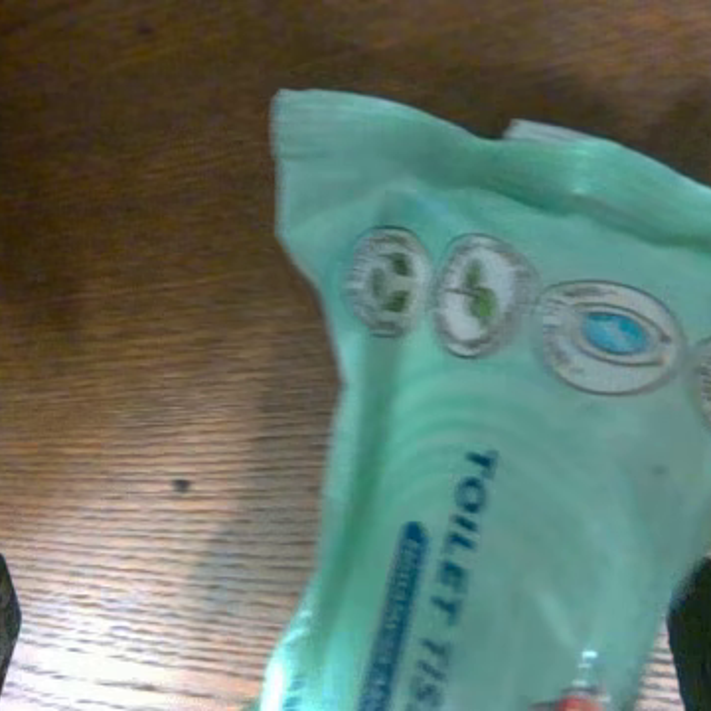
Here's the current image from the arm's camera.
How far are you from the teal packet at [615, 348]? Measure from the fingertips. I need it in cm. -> 5.3 cm
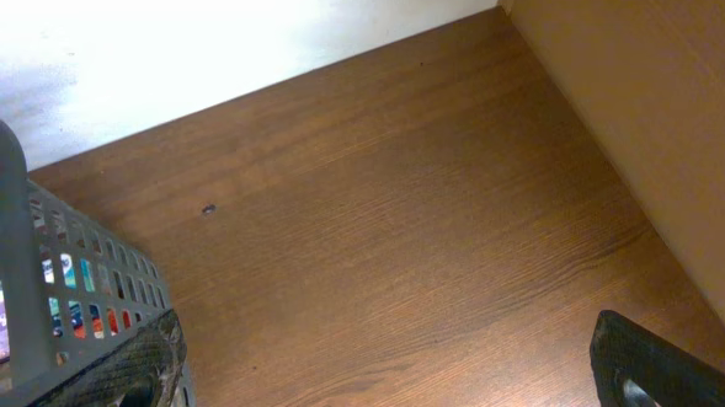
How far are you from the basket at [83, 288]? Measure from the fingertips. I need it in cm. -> 28.6 cm
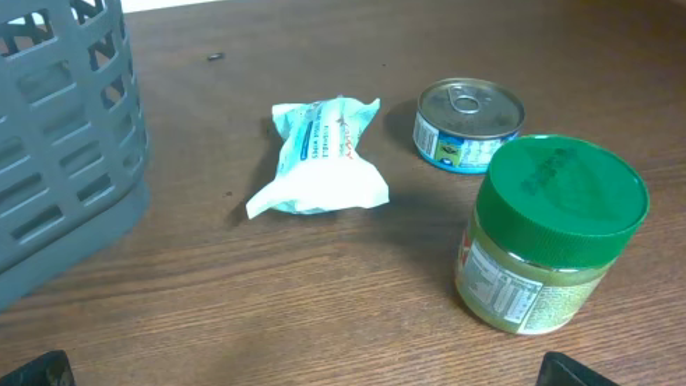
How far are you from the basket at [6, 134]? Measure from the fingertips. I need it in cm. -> 18.7 cm
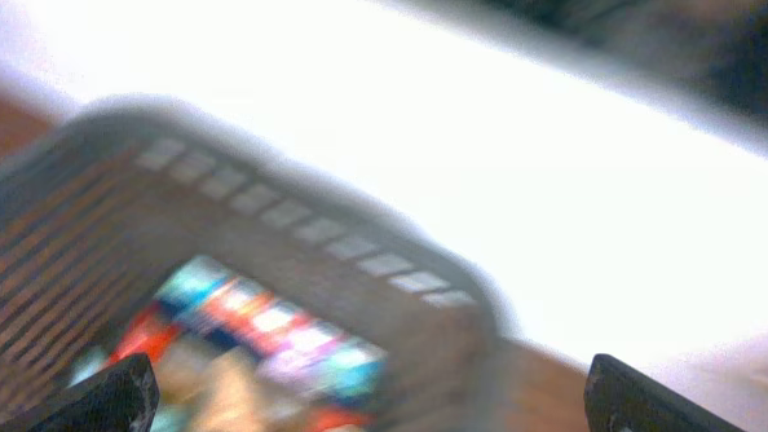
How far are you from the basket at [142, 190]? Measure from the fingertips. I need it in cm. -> 41.8 cm
